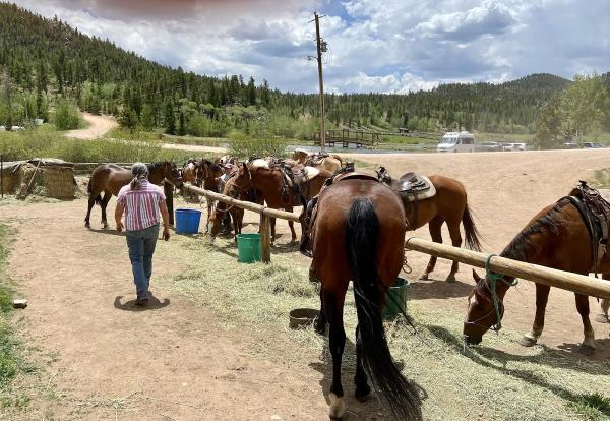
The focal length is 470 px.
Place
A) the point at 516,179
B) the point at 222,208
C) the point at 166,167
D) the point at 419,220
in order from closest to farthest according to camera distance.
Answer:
the point at 419,220
the point at 222,208
the point at 166,167
the point at 516,179

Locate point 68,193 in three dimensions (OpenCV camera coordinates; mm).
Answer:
(-7340, -521, 14695)

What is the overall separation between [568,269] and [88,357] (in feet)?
14.3

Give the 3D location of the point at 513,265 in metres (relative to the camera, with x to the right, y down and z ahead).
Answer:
(1.63, 0.43, 3.69)

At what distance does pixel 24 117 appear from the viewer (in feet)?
178

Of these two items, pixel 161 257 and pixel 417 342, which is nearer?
pixel 417 342

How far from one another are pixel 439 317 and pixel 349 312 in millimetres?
1026

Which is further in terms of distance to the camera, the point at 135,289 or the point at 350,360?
the point at 135,289

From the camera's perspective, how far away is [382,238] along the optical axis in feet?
10.3

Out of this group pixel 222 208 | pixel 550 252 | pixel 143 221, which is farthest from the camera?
pixel 222 208

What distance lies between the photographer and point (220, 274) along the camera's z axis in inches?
263

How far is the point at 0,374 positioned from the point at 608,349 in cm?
541

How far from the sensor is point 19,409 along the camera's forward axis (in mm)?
3076

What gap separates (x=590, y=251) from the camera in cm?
447

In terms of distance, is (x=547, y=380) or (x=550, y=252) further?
(x=550, y=252)

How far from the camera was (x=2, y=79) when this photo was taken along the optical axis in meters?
62.8

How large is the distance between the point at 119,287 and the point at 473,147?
32604 mm

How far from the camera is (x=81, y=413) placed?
10.1 ft

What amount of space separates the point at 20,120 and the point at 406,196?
2197 inches

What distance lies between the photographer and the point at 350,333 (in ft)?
15.0

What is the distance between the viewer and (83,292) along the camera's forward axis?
226 inches

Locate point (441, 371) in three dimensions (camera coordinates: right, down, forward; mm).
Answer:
(1104, 1301, 3822)

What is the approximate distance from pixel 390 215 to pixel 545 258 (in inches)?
82.4
